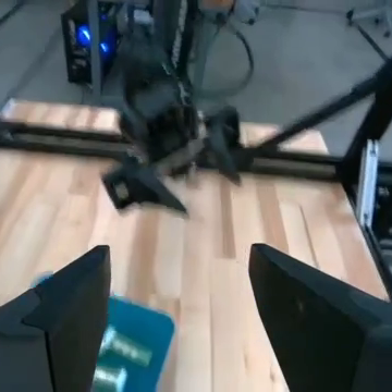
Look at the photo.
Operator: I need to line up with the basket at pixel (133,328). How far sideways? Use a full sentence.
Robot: The horizontal offset in the image from the tool tip to the basket at pixel (133,328) is 0.035m to the left.
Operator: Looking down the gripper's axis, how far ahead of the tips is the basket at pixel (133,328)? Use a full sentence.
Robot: The axial distance from the jaws to the basket at pixel (133,328) is 0.272m.
